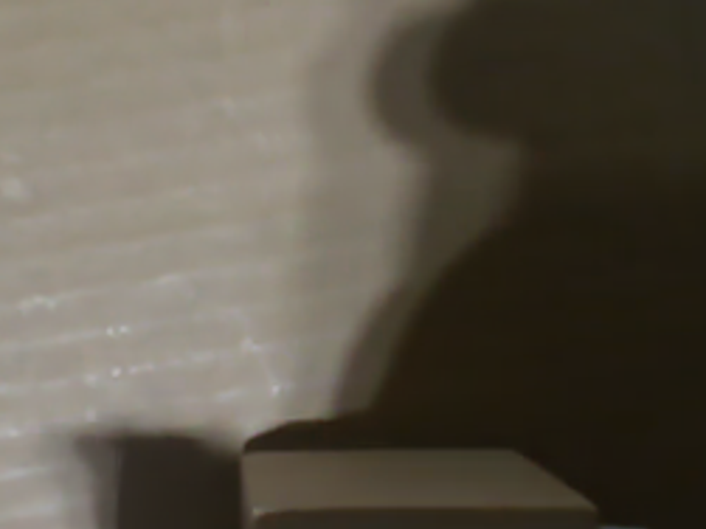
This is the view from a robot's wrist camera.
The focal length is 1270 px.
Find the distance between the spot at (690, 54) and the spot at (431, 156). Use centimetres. 5.1 cm or so.
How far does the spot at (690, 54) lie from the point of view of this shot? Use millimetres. Maybe 248 mm.
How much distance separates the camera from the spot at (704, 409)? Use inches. Somewhere near 9.8 in.
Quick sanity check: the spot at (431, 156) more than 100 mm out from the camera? Yes
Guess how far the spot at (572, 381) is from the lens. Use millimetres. Approximately 247 mm.
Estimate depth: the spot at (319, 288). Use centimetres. I'd say 24.3 cm.
